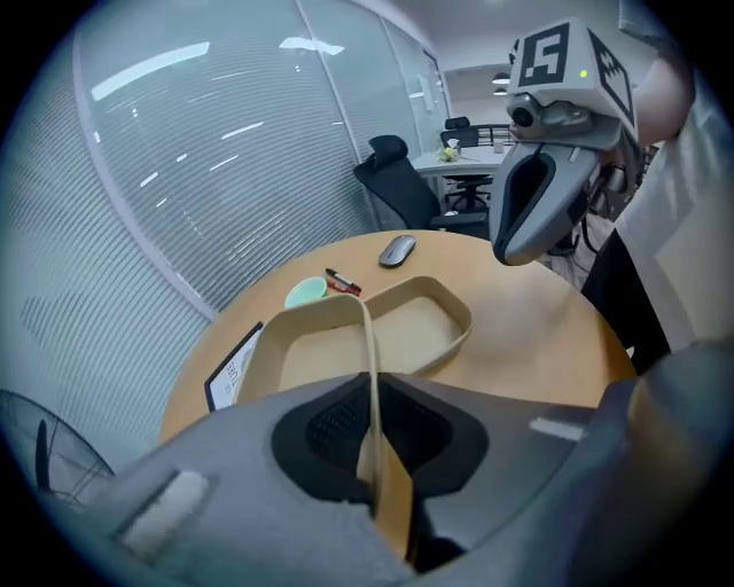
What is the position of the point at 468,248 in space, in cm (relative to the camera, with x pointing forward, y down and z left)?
(33.4, -8.8, -20.9)

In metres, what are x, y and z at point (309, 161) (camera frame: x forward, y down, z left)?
(0.686, -0.609, 0.287)

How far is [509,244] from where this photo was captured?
4.27 inches

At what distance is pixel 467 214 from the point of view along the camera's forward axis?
0.618 metres

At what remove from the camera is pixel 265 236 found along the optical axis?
0.637m

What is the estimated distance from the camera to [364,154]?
920 mm

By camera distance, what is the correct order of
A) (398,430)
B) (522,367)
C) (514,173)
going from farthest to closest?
(522,367)
(514,173)
(398,430)

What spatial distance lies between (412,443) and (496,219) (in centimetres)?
17.4

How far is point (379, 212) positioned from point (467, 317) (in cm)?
111.2

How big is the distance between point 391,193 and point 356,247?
22.43 inches

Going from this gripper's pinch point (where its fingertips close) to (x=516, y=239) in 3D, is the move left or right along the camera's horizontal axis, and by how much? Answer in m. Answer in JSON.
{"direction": "right", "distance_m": 0.100}

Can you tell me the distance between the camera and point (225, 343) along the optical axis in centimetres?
35.9

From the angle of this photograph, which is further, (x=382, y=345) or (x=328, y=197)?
(x=328, y=197)

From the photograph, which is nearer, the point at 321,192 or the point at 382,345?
the point at 382,345

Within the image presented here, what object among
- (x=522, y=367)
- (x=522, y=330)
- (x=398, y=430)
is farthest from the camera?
(x=522, y=330)

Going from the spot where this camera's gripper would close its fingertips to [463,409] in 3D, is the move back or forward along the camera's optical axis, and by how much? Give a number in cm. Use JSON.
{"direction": "back", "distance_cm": 5.2}

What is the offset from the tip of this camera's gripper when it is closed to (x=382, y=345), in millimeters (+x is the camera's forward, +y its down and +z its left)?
(118, 23, -9)

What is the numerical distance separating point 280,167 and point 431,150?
1776mm

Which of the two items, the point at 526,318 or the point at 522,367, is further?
the point at 526,318

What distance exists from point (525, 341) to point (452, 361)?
0.105 m

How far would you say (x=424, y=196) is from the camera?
3.250 ft

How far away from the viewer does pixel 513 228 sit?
0.106m

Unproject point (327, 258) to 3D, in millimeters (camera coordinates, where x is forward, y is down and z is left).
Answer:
(488, -89, 122)

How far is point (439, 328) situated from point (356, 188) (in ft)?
3.311

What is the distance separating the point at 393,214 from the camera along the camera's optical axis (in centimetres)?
124.6

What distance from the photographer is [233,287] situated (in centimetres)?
57.5

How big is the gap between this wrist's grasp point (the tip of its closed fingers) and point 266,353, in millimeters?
115
